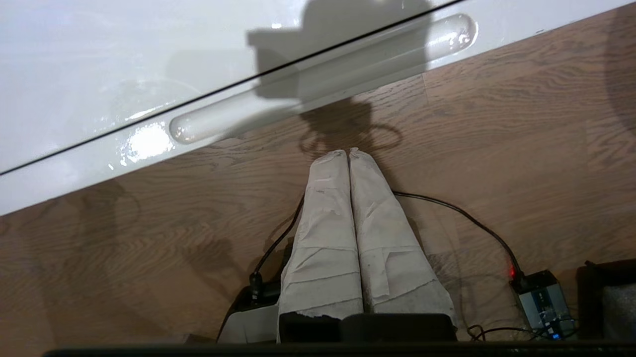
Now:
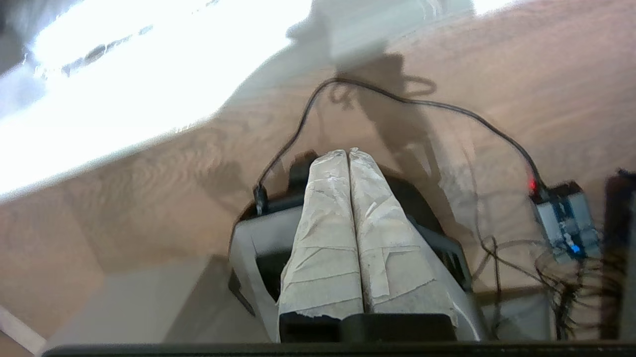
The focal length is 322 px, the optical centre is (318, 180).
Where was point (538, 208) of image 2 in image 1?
[519, 295]
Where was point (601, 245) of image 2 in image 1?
[578, 333]
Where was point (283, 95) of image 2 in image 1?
[281, 182]
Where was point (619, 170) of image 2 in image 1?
[586, 262]
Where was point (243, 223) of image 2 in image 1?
[237, 314]
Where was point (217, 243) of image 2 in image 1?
[197, 323]
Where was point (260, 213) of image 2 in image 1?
[255, 303]
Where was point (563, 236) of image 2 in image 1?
[544, 325]
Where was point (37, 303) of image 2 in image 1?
out of view
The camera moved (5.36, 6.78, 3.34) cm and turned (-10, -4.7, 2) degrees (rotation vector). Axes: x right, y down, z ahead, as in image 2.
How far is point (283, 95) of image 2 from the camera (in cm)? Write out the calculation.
Same point in image 1: (281, 182)
Lens distortion: small
Without the rotation = (281, 182) rotated by (10, 4.7, -2) degrees = (306, 126)
Shift in y = 126 - 95 = 31 px
Pixels from centre = 126 - 180 = -54 px
Depth = (focal length * move down - pixels from centre * move ahead) / shift = (322 * 6.78 - (-54) * 3.34) / 31 = (2183.16 - (-180.36)) / 31 = 2363.52 / 31 = 76.2 cm
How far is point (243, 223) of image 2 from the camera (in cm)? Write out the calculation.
Same point in image 1: (237, 314)
Lens distortion: small
Without the rotation = (237, 314) rotated by (10, 4.7, -2) degrees = (272, 252)
Shift in x = 272 - 243 = 29 px
Pixels from centre = 272 - 318 = -46 px
Depth = (focal length * move right - pixels from centre * move ahead) / shift = (322 * 5.36 - (-46) * 3.34) / 29 = (1725.92 - (-153.64)) / 29 = 1879.56 / 29 = 64.8 cm
